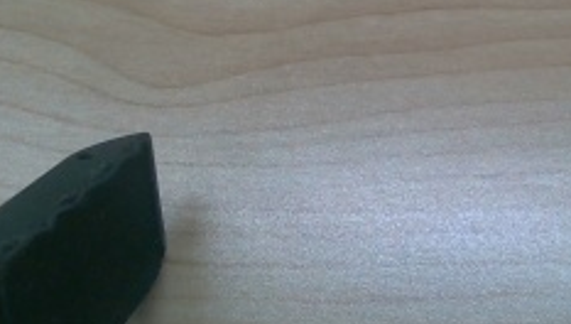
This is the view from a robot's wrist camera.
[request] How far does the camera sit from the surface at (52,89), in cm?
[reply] About 12.0 centimeters
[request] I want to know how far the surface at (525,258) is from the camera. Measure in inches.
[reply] About 3.6 inches
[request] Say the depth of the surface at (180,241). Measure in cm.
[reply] About 10.3 centimeters
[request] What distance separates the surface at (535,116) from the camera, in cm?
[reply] About 10.1 centimeters
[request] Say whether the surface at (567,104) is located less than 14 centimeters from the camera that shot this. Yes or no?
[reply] Yes
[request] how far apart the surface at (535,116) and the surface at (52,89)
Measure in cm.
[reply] About 10.1 centimeters
